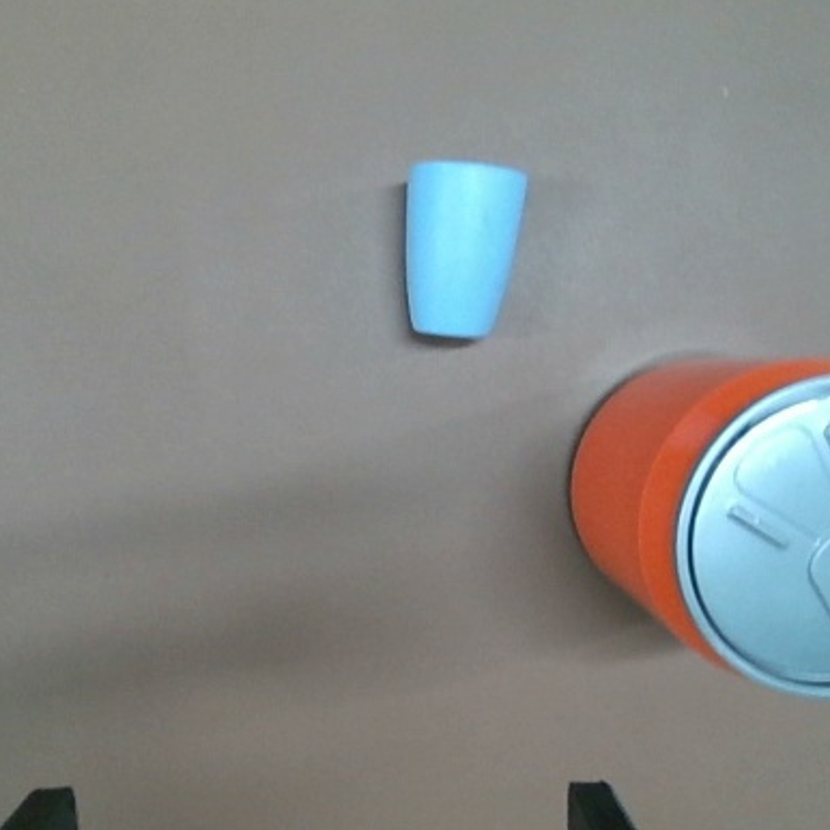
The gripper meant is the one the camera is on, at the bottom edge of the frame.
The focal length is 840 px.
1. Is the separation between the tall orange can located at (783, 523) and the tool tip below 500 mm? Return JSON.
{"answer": true}
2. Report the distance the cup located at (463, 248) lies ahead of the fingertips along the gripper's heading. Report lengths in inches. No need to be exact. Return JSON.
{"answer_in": 16}
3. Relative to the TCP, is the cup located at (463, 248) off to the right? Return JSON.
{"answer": true}
